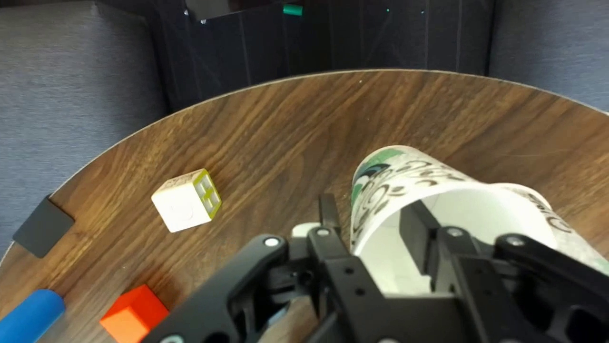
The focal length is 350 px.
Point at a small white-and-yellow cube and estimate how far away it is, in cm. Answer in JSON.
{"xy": [183, 205], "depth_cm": 22.9}
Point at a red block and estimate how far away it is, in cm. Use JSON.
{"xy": [133, 311], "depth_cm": 26.1}
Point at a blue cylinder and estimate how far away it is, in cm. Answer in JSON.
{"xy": [29, 317], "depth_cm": 26.7}
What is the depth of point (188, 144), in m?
0.244
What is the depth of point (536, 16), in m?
0.876
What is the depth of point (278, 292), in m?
0.118
